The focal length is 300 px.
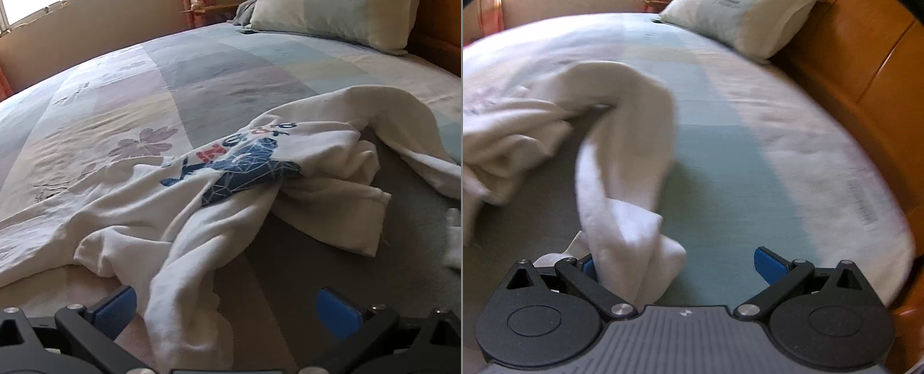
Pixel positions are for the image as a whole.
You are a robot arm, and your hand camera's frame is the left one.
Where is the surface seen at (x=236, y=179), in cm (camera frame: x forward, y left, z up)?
(22.5, -0.5, 0.5)

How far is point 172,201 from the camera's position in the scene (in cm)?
25.0

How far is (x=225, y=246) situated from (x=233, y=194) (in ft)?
0.155

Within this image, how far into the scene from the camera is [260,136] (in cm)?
27.5

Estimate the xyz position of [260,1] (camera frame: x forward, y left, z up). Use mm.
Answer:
(1013, -121, 754)

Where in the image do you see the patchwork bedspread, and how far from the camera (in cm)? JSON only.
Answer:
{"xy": [111, 84], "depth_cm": 74.4}

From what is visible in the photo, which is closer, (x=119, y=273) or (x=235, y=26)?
(x=119, y=273)

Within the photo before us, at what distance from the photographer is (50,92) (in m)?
0.911

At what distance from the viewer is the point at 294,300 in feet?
0.694

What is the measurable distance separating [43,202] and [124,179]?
5.15 inches

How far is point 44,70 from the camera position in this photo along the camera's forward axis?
6.652ft

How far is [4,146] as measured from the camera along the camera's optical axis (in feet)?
1.913

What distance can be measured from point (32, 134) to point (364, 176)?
694mm

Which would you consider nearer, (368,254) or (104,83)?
(368,254)

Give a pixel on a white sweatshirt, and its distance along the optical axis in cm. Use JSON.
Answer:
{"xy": [136, 206], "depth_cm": 26.6}

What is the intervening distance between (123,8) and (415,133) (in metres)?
2.481

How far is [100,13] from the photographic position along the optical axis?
1.970 m

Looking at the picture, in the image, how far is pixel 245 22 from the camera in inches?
47.76

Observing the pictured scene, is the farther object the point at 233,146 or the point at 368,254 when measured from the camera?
the point at 233,146
